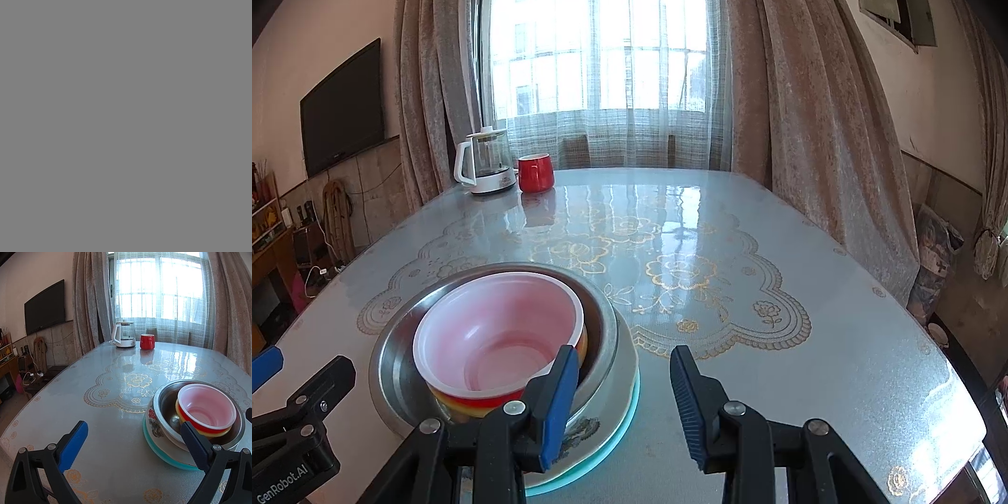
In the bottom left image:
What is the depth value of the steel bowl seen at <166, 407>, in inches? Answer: It's 8.0in away.
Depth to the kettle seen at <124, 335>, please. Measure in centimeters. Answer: I'd estimate 71.7cm.
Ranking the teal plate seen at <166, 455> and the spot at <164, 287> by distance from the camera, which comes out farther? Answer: That would be the spot at <164, 287>.
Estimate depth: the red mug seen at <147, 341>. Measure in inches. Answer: Its depth is about 25.4in.
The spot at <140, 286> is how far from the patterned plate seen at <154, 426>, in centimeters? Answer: About 124.8cm, straight-line.
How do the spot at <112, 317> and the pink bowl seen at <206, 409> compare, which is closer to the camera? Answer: The pink bowl seen at <206, 409> is nearer.
